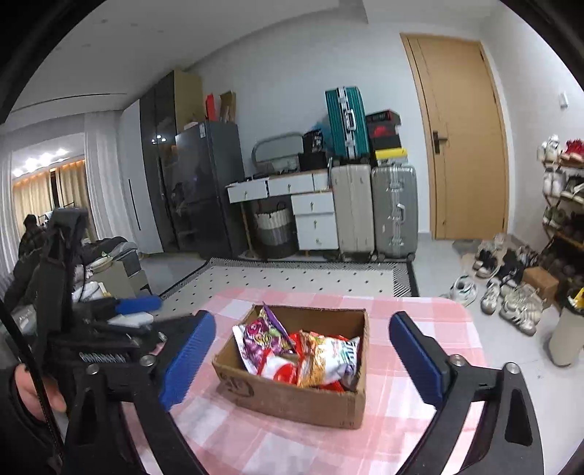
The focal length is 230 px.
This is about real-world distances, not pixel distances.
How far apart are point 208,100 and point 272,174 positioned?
1.461 m

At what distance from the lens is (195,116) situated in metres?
2.524

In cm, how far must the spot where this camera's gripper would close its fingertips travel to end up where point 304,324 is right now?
33.5

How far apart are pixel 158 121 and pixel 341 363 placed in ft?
12.111

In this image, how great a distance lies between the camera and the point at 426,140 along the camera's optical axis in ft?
6.661

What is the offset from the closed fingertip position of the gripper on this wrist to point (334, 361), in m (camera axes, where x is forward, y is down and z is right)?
(0.159, 0.118, 0.044)

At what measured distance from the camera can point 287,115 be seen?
7.896 feet

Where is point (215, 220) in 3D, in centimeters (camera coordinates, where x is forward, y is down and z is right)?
(264.7, -40.2, -109.2)

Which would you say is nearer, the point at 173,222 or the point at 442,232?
the point at 442,232

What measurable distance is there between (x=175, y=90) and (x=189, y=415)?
3.465 meters

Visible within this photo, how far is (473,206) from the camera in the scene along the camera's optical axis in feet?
6.739

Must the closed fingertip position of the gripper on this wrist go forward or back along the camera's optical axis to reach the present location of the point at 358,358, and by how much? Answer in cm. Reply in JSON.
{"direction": "forward", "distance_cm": 17.3}

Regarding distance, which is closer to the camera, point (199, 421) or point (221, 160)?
point (199, 421)

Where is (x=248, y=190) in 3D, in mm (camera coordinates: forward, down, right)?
(2395, -690, -607)

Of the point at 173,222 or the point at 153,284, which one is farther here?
the point at 173,222

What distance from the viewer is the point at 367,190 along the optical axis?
2016 mm

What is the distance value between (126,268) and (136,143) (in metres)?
2.336

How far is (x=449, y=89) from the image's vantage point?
1653 millimetres

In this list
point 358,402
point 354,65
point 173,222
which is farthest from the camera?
point 173,222

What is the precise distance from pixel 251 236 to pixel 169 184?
4.938ft

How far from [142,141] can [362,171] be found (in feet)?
11.092

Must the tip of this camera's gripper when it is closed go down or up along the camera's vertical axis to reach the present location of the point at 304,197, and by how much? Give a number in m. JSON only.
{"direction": "up", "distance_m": 0.604}

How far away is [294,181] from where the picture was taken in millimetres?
2245

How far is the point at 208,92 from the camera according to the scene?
8.528 ft

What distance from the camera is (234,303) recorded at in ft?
2.322

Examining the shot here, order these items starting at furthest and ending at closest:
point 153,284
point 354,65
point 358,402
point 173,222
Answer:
point 173,222 → point 153,284 → point 354,65 → point 358,402

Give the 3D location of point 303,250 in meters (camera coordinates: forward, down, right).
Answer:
(2.541, -0.023, 0.007)
